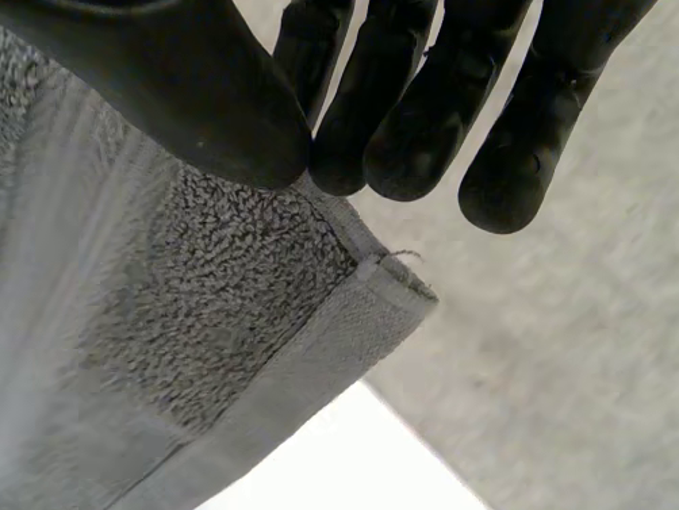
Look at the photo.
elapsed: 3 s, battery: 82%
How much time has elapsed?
3 seconds

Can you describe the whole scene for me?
A black robotic hand reaches in from the top of the view, with its fingers near the corner of a grey terry towel. The towel has a flat woven hem and a loose thread at its corner. Behind it are a bright white surface and a mottled pale grey area that looks like a floor.

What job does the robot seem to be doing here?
Handling a grey towel

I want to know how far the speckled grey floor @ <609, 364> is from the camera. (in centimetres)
57.8 cm

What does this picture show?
It shows a black robotic hand at the corner of a grey towel, with a white surface and a pale grey background behind it.

